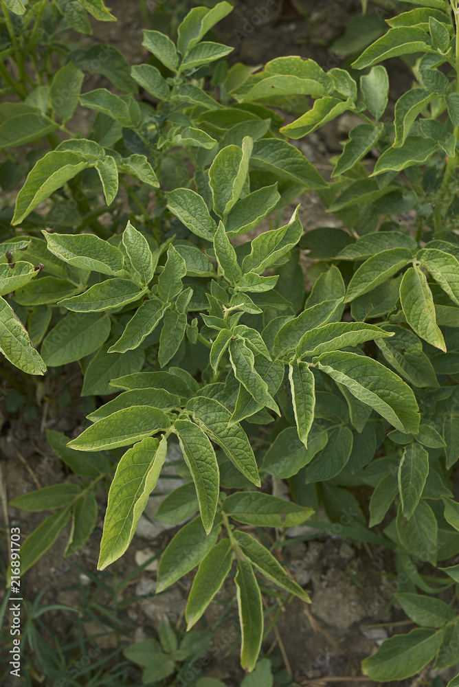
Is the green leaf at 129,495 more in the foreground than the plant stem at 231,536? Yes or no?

yes

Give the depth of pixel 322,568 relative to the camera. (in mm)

665mm

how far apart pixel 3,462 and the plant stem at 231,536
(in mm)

299mm

